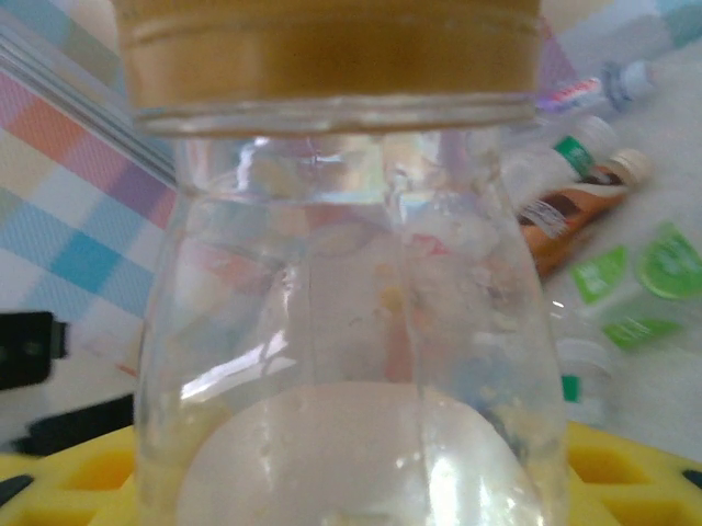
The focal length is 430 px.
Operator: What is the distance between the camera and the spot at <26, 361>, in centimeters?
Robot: 22.9 cm.
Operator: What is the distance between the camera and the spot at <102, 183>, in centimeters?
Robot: 79.7 cm.
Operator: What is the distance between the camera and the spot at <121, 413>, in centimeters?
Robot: 26.8 cm.
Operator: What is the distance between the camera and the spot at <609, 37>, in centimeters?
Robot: 46.2 cm.
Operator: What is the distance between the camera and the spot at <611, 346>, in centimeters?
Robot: 32.0 cm.
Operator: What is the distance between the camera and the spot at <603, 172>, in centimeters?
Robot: 37.8 cm.
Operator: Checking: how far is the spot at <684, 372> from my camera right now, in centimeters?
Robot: 28.5 cm.
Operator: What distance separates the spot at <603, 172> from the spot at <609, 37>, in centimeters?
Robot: 19.3 cm.
